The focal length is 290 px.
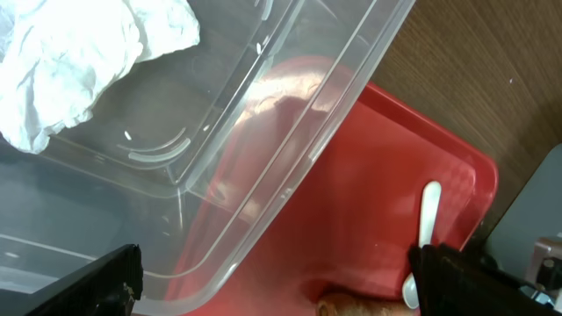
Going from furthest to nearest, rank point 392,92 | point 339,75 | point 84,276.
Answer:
point 392,92, point 339,75, point 84,276

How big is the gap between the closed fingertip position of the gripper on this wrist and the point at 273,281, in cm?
18.1

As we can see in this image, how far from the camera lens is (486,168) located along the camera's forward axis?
0.30m

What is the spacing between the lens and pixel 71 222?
18.0 centimetres

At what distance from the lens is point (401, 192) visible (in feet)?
0.91

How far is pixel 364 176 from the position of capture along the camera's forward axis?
0.836 ft

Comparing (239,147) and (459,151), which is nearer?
(239,147)

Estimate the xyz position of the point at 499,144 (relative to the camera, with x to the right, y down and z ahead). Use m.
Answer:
(0.238, -0.016, 0.310)

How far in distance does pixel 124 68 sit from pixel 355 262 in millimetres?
260

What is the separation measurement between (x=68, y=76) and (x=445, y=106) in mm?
285

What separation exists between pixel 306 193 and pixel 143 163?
126 millimetres

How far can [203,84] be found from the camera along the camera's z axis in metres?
0.18

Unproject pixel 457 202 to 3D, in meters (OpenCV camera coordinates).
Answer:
(0.195, 0.048, 0.314)

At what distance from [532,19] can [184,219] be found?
359mm

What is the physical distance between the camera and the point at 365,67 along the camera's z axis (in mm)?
106

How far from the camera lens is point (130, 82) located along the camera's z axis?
0.543 feet

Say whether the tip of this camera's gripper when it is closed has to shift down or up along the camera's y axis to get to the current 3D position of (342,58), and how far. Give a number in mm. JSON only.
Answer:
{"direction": "up", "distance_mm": 74}

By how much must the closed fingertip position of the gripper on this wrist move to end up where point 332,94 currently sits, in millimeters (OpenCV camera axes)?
(20, -59, 15)

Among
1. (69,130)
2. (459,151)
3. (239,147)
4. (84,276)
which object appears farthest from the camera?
(459,151)

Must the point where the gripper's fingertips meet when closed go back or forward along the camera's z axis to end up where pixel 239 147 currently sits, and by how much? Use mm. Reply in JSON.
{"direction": "forward", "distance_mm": 107}

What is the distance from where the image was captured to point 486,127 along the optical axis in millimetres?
294

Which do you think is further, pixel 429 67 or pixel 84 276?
pixel 429 67

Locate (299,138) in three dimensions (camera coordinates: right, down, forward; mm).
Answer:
(7, -8, 112)

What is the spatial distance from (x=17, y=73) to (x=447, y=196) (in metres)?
0.35

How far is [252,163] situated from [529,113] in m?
0.32

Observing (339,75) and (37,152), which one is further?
(37,152)

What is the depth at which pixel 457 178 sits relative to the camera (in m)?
0.30
